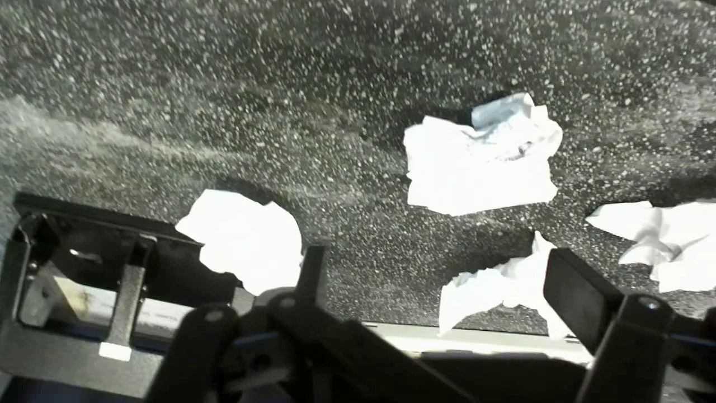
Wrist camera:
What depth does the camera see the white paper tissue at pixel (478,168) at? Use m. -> 0.286 m
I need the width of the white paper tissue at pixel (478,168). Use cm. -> 9.9 cm
